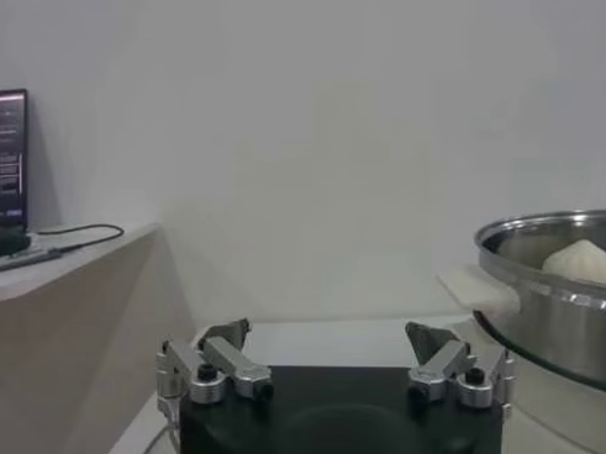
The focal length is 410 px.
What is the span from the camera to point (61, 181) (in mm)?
739

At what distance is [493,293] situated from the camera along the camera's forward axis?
1.061ft

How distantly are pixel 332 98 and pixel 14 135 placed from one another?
55.4 centimetres

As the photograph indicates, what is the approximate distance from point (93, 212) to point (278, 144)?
14.17 inches

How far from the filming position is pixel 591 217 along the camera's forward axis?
442 mm

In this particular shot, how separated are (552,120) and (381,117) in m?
0.277

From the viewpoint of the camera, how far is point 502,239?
0.438 metres

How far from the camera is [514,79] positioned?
25.30 inches

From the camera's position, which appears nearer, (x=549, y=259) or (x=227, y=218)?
(x=549, y=259)

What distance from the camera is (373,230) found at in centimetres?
70.3

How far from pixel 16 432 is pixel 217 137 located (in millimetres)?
735

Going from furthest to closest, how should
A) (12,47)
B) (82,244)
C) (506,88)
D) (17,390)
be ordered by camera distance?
(17,390)
(12,47)
(506,88)
(82,244)

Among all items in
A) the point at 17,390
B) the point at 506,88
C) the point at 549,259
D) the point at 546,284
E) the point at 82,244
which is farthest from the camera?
the point at 17,390

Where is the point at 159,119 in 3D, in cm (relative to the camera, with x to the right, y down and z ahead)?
(-24.6, -18.6, 70.5)

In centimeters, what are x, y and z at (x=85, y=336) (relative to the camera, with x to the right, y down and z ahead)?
(-41.6, 20.9, 78.5)

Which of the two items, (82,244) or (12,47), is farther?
(12,47)

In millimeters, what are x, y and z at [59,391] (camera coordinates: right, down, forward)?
(-483, 327, 812)

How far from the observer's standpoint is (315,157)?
69.2 centimetres

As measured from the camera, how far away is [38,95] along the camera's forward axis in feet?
2.354

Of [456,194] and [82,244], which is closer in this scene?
[82,244]

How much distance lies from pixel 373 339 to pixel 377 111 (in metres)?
0.373

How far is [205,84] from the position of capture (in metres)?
0.688

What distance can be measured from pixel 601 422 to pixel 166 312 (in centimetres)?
67.4
